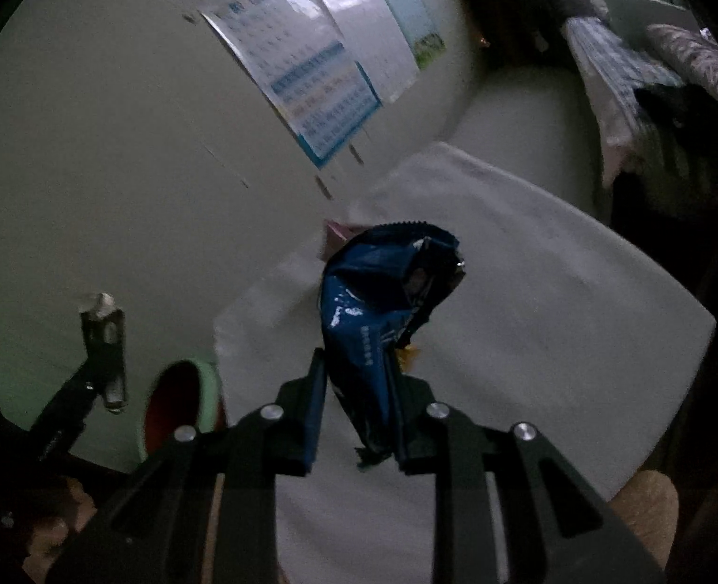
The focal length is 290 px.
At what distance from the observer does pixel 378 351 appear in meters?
0.111

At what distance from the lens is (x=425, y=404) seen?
8.7cm

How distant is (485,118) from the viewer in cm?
122.1

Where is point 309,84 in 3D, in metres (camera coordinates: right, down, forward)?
(-0.135, -0.571, 0.643)

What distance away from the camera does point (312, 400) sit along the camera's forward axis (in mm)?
89

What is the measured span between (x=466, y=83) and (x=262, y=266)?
1568 mm

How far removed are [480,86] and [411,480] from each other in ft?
6.884

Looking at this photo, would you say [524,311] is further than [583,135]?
No

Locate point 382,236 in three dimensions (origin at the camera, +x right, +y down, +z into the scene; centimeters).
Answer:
(1.1, -2.7, 13.9)

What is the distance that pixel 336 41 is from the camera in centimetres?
64.9

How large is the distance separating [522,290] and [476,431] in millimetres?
247

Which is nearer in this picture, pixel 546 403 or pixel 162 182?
pixel 546 403

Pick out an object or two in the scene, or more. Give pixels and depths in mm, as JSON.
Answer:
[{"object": "crumpled blue snack wrapper", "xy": [380, 318], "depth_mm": 123}]

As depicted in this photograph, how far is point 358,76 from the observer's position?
2.481 ft

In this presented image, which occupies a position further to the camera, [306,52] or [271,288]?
[306,52]

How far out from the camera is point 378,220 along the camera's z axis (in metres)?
0.430

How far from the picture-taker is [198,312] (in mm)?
595

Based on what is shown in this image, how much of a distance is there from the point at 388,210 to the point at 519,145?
1022 mm
